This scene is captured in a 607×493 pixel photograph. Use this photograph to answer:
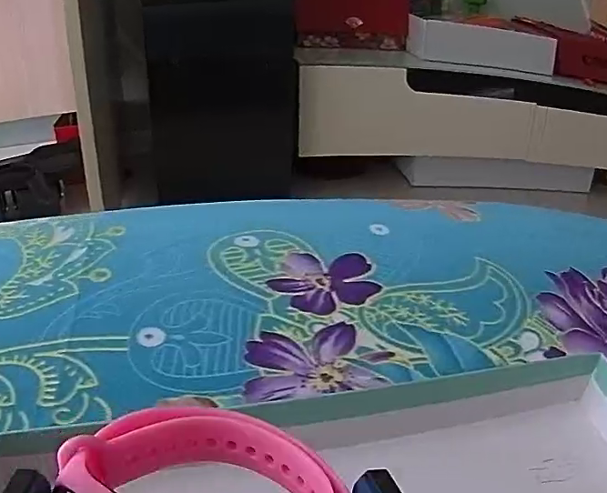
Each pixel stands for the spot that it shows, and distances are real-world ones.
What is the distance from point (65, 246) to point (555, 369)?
30.7 cm

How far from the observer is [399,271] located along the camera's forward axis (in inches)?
13.77

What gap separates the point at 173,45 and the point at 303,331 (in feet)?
3.304

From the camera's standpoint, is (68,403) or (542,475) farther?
(68,403)

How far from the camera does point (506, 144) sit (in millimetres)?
1432

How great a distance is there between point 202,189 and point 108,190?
27.9 centimetres

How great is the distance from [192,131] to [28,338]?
1.019 m

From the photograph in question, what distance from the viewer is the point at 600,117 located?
4.751ft

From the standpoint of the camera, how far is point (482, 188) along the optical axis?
5.087 ft

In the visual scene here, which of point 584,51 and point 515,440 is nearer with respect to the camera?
point 515,440

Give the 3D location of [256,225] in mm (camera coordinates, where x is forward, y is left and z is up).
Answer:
(386, 32, 15)

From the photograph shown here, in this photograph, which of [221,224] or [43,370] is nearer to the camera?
[43,370]

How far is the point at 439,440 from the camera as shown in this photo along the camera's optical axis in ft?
0.778

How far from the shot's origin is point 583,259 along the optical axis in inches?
14.93

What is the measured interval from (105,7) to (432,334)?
1144 millimetres

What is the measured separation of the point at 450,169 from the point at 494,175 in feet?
0.472

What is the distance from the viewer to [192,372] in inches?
10.56

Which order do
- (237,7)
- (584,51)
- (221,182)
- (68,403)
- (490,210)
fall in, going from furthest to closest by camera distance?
(584,51), (221,182), (237,7), (490,210), (68,403)

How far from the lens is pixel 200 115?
1.230 m

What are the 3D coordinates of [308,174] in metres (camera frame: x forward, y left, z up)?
(1.501, -0.015, 0.195)

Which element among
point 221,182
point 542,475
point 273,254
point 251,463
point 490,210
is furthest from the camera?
point 221,182

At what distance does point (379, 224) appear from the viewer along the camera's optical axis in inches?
15.50

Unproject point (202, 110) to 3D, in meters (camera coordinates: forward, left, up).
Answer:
(1.224, 0.218, 0.311)
